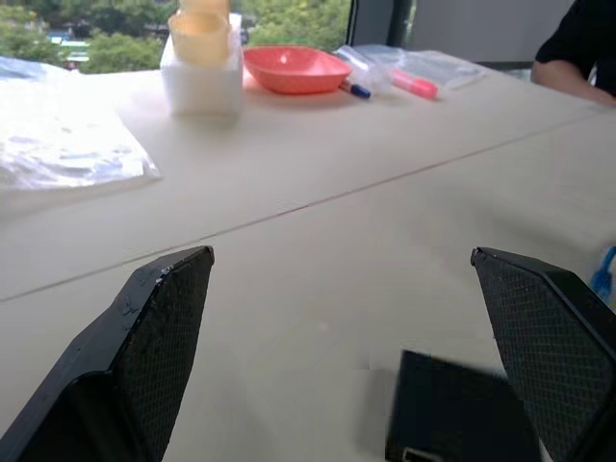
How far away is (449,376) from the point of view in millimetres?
166

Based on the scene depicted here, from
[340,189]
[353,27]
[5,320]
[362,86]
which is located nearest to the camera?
[5,320]

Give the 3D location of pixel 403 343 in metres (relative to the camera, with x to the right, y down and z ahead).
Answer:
(0.047, 0.054, 0.187)

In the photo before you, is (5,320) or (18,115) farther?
(18,115)

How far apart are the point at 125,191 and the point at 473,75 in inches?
25.50

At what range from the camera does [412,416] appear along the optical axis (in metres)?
0.153

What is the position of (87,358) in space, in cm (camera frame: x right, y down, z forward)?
(-3.4, 1.9, 5.8)

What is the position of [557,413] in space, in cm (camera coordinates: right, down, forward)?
(4.5, 3.3, 6.7)

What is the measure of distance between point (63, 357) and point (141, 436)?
0.72 inches

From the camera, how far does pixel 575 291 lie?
0.069 metres

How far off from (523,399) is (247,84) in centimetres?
49.2

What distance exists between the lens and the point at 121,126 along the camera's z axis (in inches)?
13.92

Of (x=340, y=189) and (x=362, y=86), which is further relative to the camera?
(x=362, y=86)

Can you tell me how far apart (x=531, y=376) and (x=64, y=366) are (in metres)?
0.085

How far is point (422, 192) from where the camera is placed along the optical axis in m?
0.319

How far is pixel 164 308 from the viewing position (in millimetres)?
71

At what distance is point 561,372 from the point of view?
6.7cm

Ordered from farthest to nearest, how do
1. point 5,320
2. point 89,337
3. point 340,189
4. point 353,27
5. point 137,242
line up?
point 353,27
point 340,189
point 137,242
point 5,320
point 89,337

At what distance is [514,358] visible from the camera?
82 millimetres

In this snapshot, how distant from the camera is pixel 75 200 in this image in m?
0.265

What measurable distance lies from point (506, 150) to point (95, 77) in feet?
1.570

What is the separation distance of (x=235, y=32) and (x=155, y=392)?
1.395 feet

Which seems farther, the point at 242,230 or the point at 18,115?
the point at 18,115
